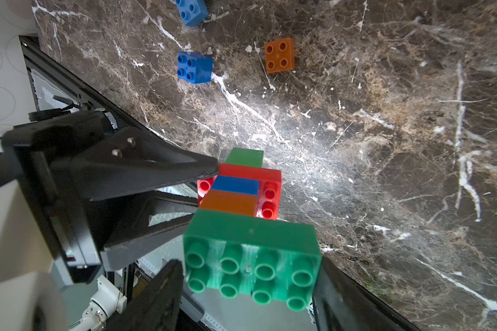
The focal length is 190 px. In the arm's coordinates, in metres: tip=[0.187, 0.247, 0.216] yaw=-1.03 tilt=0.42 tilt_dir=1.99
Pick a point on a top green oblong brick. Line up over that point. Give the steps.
Top green oblong brick: pixel (250, 249)
Spot straight below the gripper: (250, 268)
Error right in the picture ≈ 0.001 m
Error up in the picture ≈ 0.016 m
Picture right, in the arm's axes = (cos(yaw), sin(yaw)) = (cos(-1.03), sin(-1.03)) = (0.515, -0.857)
Picture up, in the arm's axes = (-sin(yaw), cos(yaw)) = (0.857, 0.515)
Move = error right × picture right + error up × picture up = 0.001 × (0.515, -0.857) + 0.016 × (0.857, 0.515) = (0.014, 0.007) m
Goal = tip + move = (0.187, 0.247) + (0.014, 0.007) = (0.201, 0.254) m
Distance to move = √(0.014² + 0.007²) = 0.016 m
Lined up before the move (within 0.02 m)? 0.016 < 0.02, so yes
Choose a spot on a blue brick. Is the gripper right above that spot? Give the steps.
Blue brick: pixel (194, 67)
Spot straight below the gripper: (250, 268)
Error right in the picture ≈ -0.158 m
Error up in the picture ≈ 0.087 m
Picture right, in the arm's axes = (cos(yaw), sin(yaw)) = (cos(-1.03), sin(-1.03)) = (0.515, -0.857)
Picture up, in the arm's axes = (-sin(yaw), cos(yaw)) = (0.857, 0.515)
Move = error right × picture right + error up × picture up = -0.158 × (0.515, -0.857) + 0.087 × (0.857, 0.515) = (-0.007, 0.180) m
Goal = tip + move = (0.187, 0.247) + (-0.007, 0.180) = (0.180, 0.427) m
Distance to move = √((-0.007)² + 0.180²) = 0.180 m
Lined up (within 0.02 m)? 0.180 ≥ 0.02, so no
